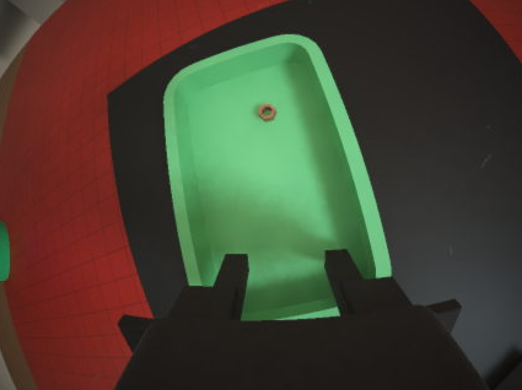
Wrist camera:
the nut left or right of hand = left
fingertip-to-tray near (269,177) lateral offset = 0.01 metres to the left
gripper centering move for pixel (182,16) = 0.10 metres to the left, then 0.19 metres up
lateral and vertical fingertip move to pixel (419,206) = 0.08 metres to the right, then 0.03 metres up
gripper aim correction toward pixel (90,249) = 0.16 metres to the left, then 0.02 metres down
